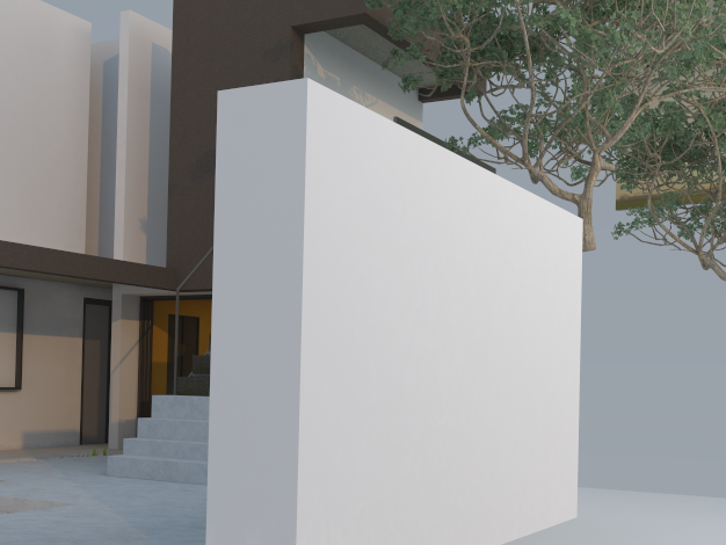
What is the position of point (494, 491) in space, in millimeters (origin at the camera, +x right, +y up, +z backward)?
(837, -1388, -6440)

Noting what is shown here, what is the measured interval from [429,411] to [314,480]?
4.11 ft

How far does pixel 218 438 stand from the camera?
4595 mm

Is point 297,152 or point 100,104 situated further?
point 100,104

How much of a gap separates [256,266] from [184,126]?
28.0 ft

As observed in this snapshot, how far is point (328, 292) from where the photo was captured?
466 centimetres

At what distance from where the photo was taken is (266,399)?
4.50 meters

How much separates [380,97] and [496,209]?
7.85 metres

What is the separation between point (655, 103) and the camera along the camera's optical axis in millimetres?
22396

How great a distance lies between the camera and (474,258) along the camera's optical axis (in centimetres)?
623

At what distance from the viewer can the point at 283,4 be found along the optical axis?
12.2 m

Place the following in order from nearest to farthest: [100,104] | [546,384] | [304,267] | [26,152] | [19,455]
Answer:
[304,267], [546,384], [19,455], [26,152], [100,104]

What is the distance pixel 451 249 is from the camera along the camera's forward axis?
592 centimetres

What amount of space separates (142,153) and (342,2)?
12.2ft

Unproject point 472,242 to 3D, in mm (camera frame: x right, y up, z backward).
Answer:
(655, 173, -6197)

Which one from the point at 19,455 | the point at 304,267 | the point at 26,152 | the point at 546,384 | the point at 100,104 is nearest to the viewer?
the point at 304,267

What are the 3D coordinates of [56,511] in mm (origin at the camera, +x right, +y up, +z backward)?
(-2041, -1589, -6647)

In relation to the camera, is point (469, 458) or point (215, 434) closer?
point (215, 434)

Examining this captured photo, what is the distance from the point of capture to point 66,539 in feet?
18.2

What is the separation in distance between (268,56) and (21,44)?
3.36 meters

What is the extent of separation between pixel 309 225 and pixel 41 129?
9831 mm

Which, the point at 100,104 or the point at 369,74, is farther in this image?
the point at 100,104

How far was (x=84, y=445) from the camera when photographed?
1362 centimetres
